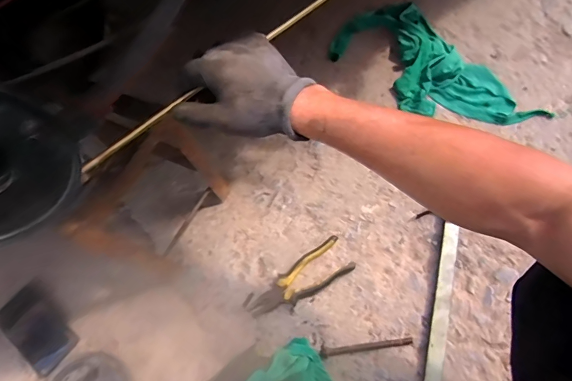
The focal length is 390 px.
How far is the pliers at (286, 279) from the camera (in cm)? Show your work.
Edges: (243, 303), (337, 241)
Physical span across the view ≈ 20.0 cm
Apparent span = √((337 − 243)² + (303 − 241)²) = 113 px
Depth = focal length × physical span / apparent span = 390 × 20.0 / 113 = 69.0 cm
